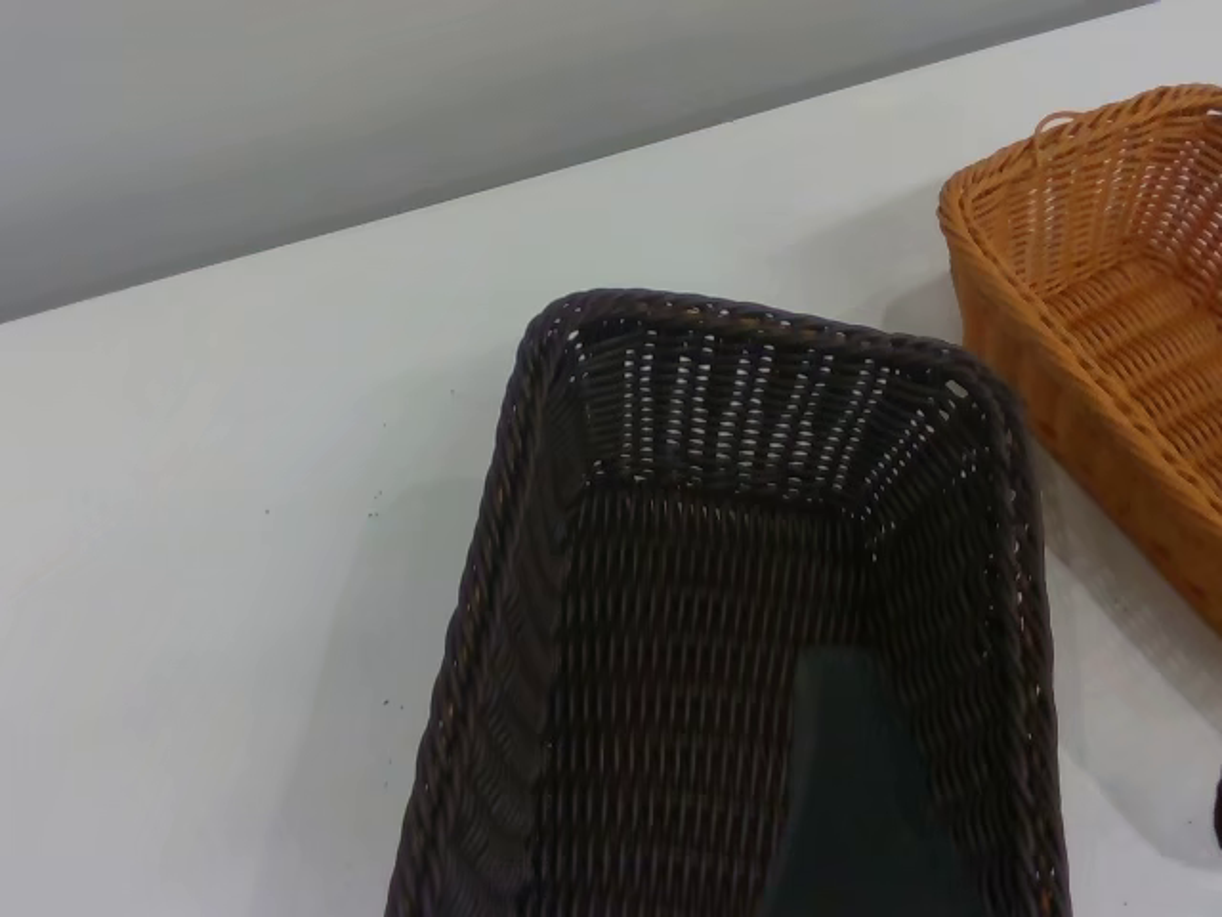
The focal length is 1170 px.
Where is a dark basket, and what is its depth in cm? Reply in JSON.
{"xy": [732, 486], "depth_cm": 54.3}
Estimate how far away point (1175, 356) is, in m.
0.617
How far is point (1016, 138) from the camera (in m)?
0.728
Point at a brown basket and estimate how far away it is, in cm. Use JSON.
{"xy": [1083, 234], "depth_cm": 63.3}
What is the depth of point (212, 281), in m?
0.615
